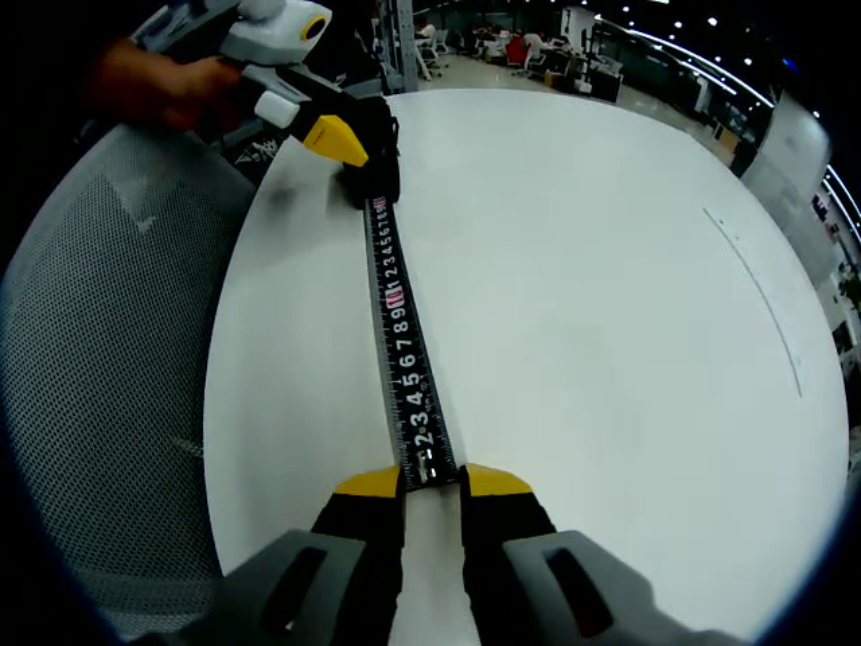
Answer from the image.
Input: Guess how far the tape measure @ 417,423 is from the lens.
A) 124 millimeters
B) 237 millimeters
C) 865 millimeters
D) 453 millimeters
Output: A) 124 millimeters
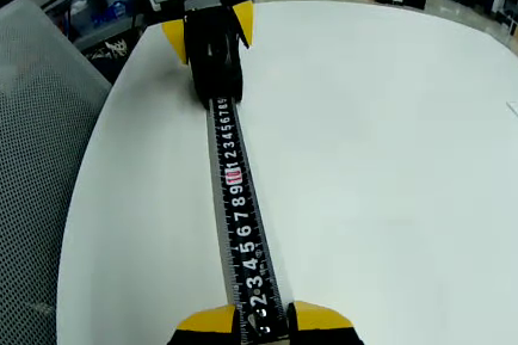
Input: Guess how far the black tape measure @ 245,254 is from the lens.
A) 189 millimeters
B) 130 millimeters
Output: B) 130 millimeters
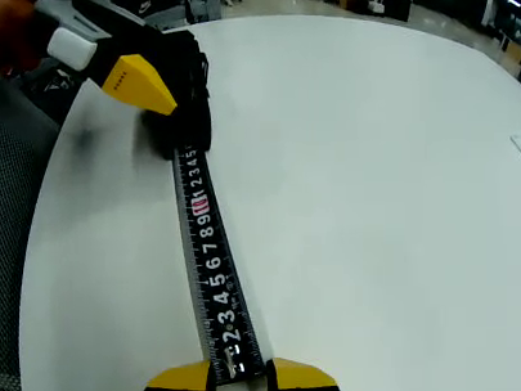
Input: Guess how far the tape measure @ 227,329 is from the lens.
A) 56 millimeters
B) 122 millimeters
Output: B) 122 millimeters
